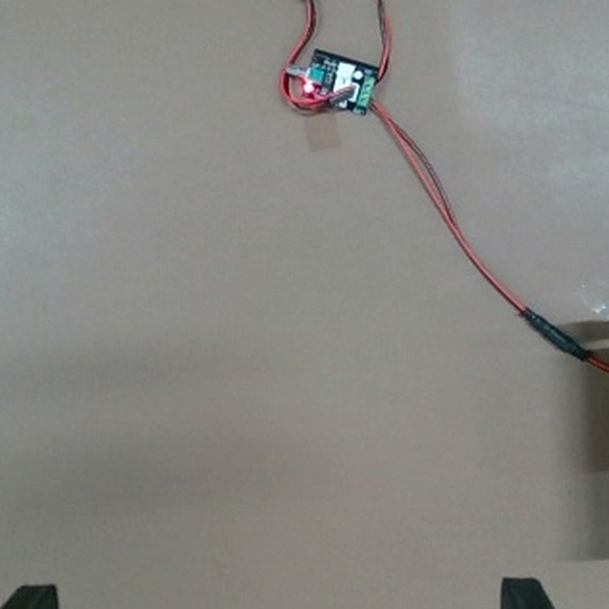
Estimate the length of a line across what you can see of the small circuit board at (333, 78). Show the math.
True size ~ 4.9 cm
Endpoints: (309, 71), (373, 92)
Apparent size = sqrt((373 - 309)**2 + (92 - 71)**2) = 67 px
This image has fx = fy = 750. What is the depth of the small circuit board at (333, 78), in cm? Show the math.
Distance = focal length * true size / apparent size = 750 * 4.9 / 67 = 54.9 cm
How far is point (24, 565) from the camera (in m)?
0.609
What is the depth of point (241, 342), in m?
0.577
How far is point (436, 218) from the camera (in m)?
0.559
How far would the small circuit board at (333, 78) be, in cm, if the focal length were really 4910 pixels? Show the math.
Distance = focal length * true size / apparent size = 4910 * 4.9 / 67 = 359.1 cm
